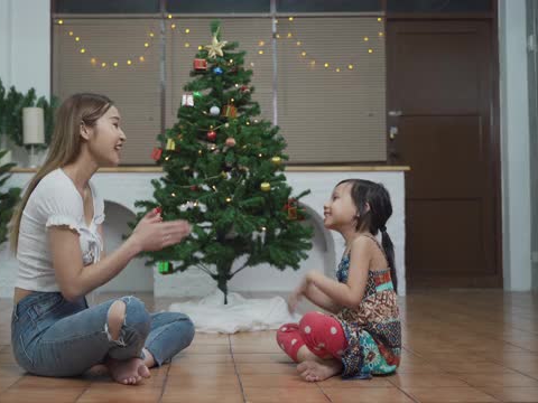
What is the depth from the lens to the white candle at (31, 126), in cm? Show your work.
Edge pixels: (32, 106), (34, 145)
Actual size parallel to the image plane ≈ 33.1 cm
Size in the image = sqrt((34 - 32)^2 + (145 - 106)^2) = 39 px
Focal length ≈ 730 px
Depth = focal length * actual size / size in the image = 730 * 33.1 / 39 = 619.6 cm
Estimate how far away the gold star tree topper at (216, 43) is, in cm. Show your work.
Edge pixels: (216, 29), (216, 57)
Actual size parallel to the image plane ≈ 17.3 cm
Size in the image = 57 - 29 = 28 px
Depth = focal length * actual size / size in the image = 730 * 17.3 / 28 = 451.0 cm
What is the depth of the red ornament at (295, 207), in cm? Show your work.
Edge pixels: (293, 197), (293, 220)
Actual size parallel to the image plane ≈ 13.7 cm
Size in the image = 220 - 197 = 23 px
Depth = focal length * actual size / size in the image = 730 * 13.7 / 23 = 434.8 cm
